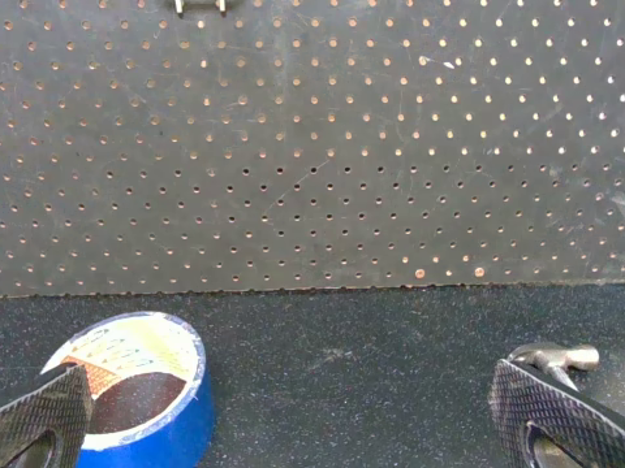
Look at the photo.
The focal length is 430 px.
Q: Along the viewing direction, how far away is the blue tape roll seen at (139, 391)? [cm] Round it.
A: About 27 cm.
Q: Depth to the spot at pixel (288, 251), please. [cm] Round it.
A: About 35 cm from the camera.
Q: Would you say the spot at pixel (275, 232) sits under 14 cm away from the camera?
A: Nope.
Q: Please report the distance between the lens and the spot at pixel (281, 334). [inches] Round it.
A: Maybe 13 in.
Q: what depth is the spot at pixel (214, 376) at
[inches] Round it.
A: Looks like 11 in.
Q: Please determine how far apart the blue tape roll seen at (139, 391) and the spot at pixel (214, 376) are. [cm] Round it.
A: That's roughly 5 cm.
